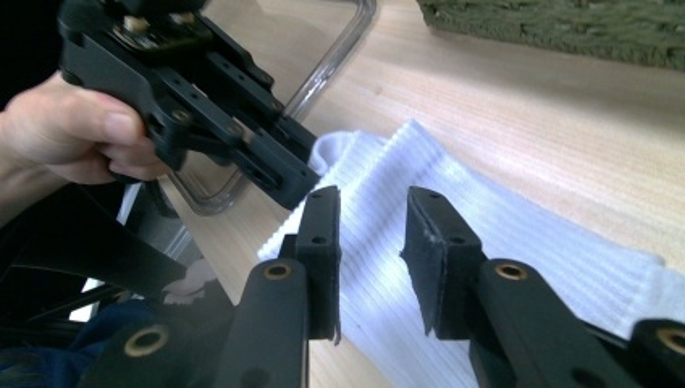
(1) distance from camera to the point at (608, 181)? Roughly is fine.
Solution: 13 cm
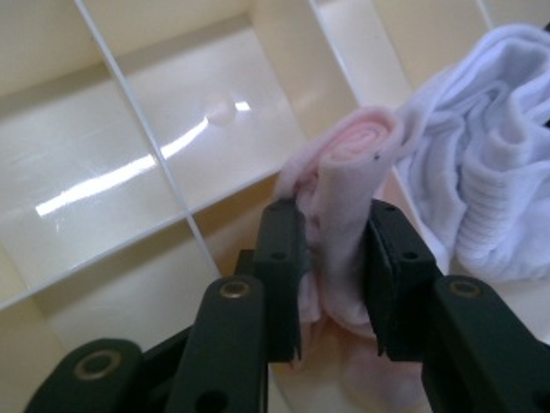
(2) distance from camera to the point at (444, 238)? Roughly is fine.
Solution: 11 cm
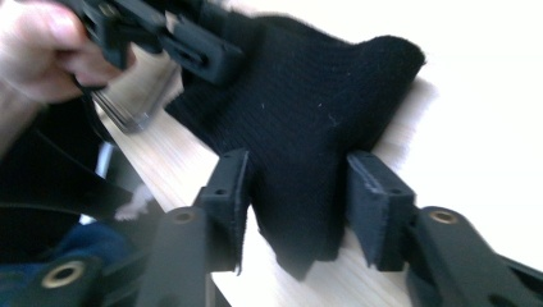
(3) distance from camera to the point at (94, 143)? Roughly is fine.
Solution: 134 cm
